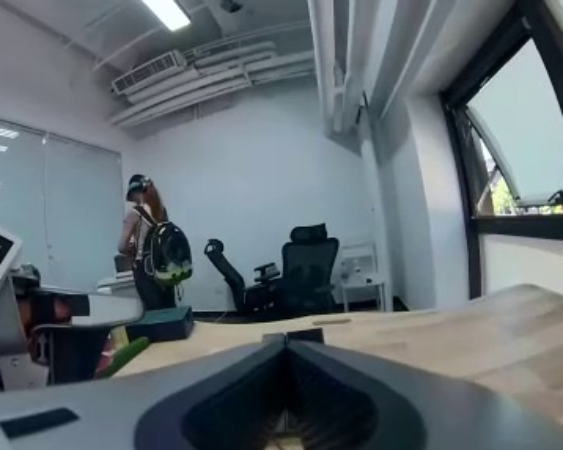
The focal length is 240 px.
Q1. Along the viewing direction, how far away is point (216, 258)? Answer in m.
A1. It's 2.108 meters away.

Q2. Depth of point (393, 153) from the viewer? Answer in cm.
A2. About 185.7 centimeters from the camera.

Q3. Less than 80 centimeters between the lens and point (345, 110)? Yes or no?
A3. no

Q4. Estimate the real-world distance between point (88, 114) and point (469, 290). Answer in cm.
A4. Somewhere around 413.4 centimeters.

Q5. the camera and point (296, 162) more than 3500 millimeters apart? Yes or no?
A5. no

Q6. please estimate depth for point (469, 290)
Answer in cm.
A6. About 124.0 centimeters.

